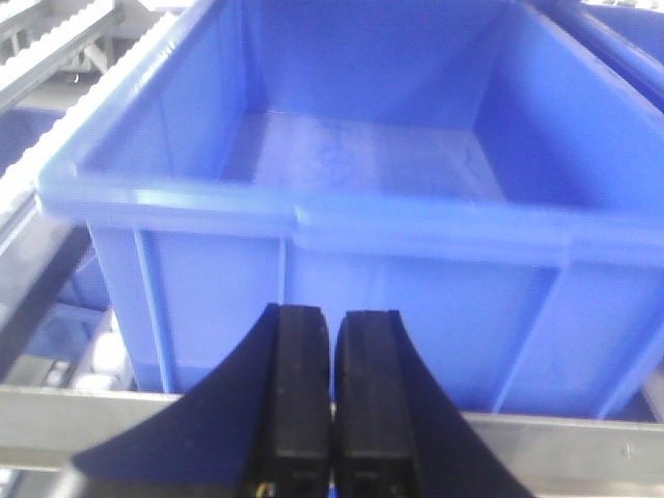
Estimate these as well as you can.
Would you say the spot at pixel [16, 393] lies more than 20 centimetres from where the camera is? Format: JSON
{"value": true}
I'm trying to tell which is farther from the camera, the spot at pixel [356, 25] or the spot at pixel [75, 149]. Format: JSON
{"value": "spot at pixel [356, 25]"}
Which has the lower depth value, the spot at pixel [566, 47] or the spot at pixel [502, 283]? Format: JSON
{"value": "spot at pixel [502, 283]"}
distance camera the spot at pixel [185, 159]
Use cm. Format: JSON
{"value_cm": 40.9}
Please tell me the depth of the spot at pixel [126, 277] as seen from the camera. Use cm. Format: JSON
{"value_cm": 26.8}
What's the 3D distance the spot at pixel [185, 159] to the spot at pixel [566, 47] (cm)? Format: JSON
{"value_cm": 33.8}
